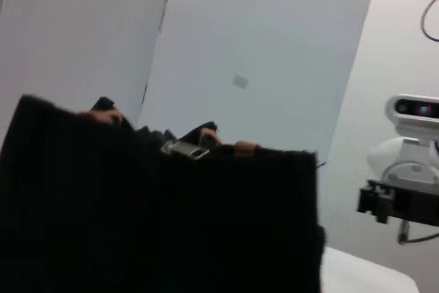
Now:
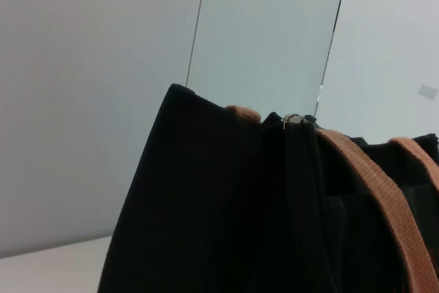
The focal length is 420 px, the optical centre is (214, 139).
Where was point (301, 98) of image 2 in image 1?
[127, 79]
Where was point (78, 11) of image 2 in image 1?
out of view
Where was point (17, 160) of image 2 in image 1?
out of view
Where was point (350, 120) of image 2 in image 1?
[174, 102]
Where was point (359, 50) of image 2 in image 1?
[183, 37]
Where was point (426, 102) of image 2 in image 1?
[236, 90]
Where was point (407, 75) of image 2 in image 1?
[222, 64]
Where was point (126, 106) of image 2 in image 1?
out of view
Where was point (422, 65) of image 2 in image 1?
[234, 56]
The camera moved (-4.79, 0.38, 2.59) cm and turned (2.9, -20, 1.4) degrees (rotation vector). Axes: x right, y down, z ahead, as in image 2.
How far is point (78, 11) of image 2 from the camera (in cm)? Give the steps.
Match in image 1: out of view, so can't triangulate
Depth ≈ 47.2 cm
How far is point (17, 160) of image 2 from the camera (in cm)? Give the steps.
Match in image 1: out of view, so can't triangulate
Depth ≈ 46.7 cm
